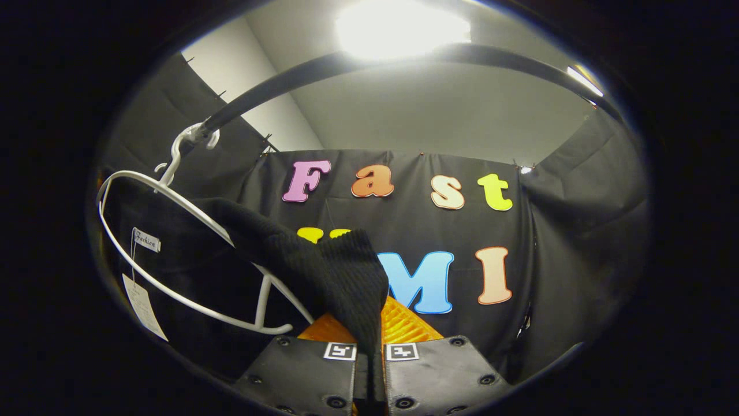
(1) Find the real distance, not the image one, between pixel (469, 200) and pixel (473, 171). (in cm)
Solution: Close to 26.2cm.
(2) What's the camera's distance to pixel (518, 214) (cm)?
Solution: I'd estimate 74.9cm.
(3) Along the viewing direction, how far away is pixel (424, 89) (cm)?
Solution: Estimated at 156.5cm.
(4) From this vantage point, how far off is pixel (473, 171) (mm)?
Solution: The camera is 948mm from pixel (473, 171).
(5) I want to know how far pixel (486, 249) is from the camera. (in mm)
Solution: It's about 679mm away.
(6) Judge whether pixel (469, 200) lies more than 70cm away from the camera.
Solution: yes
